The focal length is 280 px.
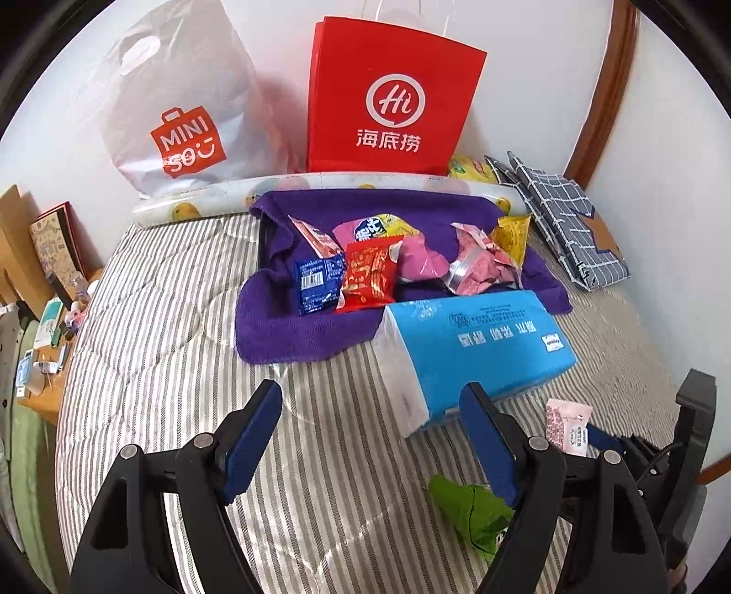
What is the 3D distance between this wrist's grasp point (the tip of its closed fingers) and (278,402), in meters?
0.04

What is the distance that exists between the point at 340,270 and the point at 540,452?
0.691 ft

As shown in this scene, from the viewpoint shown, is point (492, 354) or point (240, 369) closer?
point (492, 354)

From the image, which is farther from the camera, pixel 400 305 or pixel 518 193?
pixel 518 193

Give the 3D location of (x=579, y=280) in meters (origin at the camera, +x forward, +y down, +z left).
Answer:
(0.362, -0.050, -0.336)

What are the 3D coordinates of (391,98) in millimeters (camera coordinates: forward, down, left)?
(305, -294, -28)

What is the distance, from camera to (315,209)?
337mm

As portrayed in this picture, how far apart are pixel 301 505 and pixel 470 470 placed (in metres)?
0.13

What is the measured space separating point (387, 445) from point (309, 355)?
9.1cm

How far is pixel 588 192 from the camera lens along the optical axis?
558 mm

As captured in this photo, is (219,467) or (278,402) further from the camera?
(278,402)

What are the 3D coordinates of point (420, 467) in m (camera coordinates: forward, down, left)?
(0.180, 0.114, -0.036)

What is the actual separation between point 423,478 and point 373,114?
1.389 ft

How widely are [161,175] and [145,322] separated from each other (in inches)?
8.15

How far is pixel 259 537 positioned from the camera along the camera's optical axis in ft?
0.42

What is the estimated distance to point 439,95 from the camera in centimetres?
30.6

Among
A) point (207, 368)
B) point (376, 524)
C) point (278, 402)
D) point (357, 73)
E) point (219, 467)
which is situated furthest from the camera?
point (357, 73)

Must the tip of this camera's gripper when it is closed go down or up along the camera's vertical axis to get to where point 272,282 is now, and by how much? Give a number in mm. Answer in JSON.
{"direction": "up", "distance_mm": 60}

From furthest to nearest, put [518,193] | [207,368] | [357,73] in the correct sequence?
1. [518,193]
2. [357,73]
3. [207,368]

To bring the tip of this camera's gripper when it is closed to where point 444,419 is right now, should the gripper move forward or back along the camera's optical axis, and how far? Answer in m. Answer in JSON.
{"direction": "forward", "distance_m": 0.039}

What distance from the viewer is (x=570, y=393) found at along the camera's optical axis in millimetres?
239

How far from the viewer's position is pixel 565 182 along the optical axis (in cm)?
49.2

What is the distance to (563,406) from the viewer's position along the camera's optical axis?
20.5 cm

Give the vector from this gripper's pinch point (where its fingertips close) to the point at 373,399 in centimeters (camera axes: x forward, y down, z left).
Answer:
(8.1, 3.4, -0.2)

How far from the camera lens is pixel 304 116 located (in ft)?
1.27

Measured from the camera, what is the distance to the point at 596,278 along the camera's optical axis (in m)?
0.35

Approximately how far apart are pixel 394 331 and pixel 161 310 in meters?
0.23
